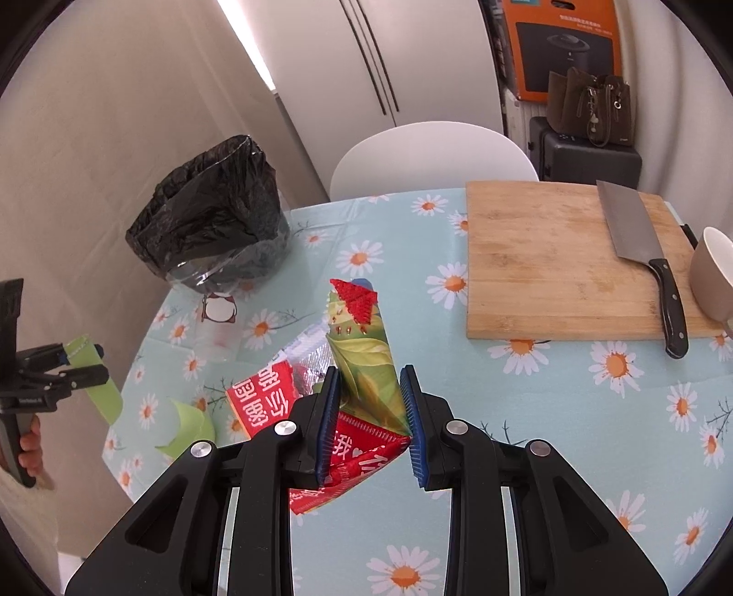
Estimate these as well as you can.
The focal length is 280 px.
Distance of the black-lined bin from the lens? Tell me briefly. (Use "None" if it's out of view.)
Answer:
It's roughly 27.8 cm from the lens.
